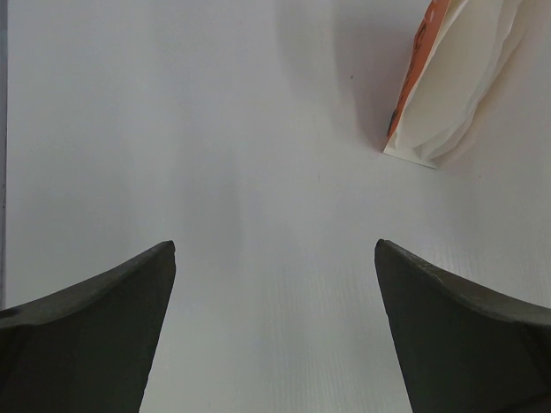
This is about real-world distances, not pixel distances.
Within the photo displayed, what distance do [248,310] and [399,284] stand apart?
205 millimetres

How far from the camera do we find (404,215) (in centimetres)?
30.9

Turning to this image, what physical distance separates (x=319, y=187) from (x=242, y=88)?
0.121m

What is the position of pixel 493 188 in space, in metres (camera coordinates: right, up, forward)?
(0.198, 0.016, 0.310)

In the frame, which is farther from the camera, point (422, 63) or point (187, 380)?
point (187, 380)

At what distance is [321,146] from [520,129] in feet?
0.610

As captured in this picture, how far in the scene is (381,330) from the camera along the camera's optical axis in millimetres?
297

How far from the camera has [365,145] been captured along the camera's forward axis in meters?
0.319

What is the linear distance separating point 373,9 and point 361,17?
1.4cm

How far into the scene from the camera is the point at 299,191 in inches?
12.43

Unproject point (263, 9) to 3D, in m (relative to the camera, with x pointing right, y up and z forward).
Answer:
(-0.012, 0.197, 0.342)

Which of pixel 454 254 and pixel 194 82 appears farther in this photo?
pixel 194 82

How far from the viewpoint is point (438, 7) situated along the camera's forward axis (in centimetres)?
25.5

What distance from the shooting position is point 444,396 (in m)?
0.088

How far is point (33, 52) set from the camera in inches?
13.51

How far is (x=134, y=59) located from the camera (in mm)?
339

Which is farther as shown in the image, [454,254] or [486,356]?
[454,254]

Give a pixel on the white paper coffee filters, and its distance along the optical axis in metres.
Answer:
(465, 72), 0.244 metres
